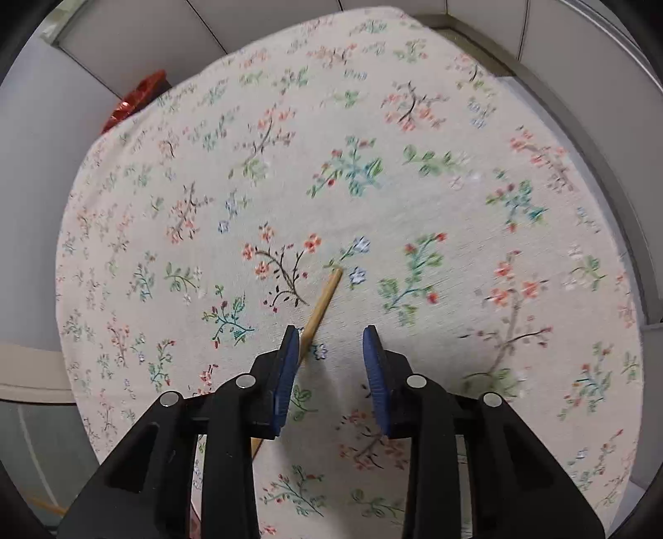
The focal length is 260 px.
Operator: How far from the tablecloth near (414, 186) is the spot near (321, 304)?
Robot: 8.7 cm
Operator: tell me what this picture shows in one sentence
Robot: a black two-fingered gripper with dark blue tips is over a white floral cloth, with a thin tan stick by its left finger and a shiny red object at the far edge.
Operator: Looking at this photo, what's the depth of the tablecloth near (414, 186)?
Robot: 13.8 cm
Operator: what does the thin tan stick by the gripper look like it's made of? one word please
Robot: wood
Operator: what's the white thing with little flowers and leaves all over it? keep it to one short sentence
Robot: it's a floral-patterned cloth covering a surface.
Operator: As seen in the photo, which lies farther from the camera: the spot near (321, 304) or the spot at (435, 413)?
Robot: the spot near (321, 304)
